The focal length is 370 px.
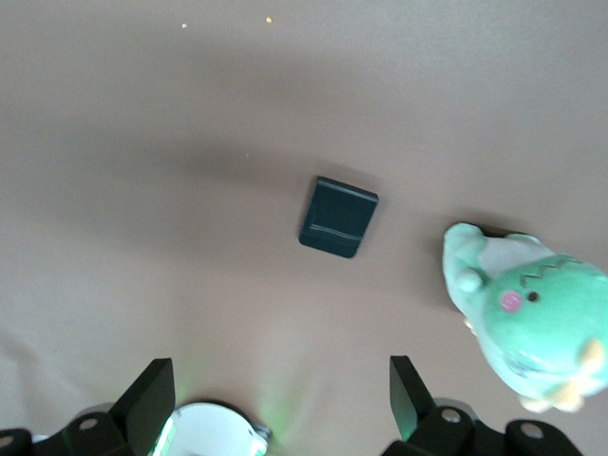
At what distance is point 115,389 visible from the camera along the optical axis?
62.4cm

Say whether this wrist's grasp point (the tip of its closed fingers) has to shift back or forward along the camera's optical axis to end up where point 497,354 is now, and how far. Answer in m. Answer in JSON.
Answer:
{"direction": "forward", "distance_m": 0.139}

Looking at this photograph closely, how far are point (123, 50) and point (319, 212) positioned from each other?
0.861 ft

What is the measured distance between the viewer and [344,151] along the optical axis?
39.3 cm

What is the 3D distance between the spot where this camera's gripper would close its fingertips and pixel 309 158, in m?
0.274

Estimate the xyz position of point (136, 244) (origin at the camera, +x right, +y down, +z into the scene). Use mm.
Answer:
(-221, 20, 477)

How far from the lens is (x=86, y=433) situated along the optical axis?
9.9 centimetres

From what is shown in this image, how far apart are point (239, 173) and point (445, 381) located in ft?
1.360

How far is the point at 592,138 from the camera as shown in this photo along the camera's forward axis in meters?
0.359

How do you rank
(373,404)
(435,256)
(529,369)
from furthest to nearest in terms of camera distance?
1. (373,404)
2. (435,256)
3. (529,369)

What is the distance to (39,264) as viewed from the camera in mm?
512

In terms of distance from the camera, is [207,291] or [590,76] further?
[207,291]

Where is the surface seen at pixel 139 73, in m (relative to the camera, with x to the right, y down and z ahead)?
(-0.173, -0.161, 0.377)

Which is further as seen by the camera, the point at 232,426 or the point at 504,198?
the point at 232,426

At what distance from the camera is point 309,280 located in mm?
475

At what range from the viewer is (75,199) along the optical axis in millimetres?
456

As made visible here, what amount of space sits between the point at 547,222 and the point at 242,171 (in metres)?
0.344

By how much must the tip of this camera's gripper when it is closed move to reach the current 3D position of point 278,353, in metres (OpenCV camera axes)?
(-0.029, 0.124, 0.377)

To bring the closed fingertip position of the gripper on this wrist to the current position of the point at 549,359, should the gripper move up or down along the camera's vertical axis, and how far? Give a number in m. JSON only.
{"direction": "down", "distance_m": 0.037}

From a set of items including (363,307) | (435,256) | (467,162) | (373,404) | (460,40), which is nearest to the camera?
(460,40)

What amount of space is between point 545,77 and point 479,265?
186mm

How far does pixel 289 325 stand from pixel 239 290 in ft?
0.282

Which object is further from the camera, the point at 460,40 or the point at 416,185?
the point at 416,185

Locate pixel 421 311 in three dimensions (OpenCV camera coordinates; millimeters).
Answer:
(150, 106, 479)

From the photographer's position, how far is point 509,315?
0.948ft

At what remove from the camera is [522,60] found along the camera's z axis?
0.335 m

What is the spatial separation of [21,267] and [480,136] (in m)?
0.617
